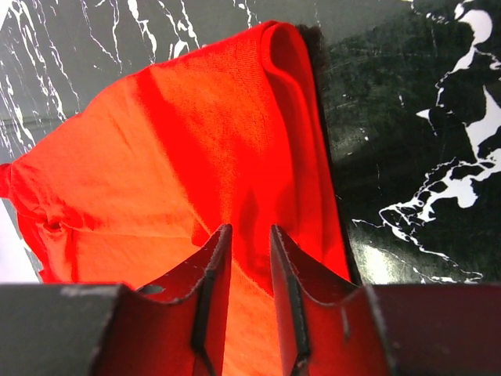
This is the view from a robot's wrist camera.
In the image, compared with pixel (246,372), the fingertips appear higher.
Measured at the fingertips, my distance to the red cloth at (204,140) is 2.2 in.
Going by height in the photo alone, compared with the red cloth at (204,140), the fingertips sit lower.
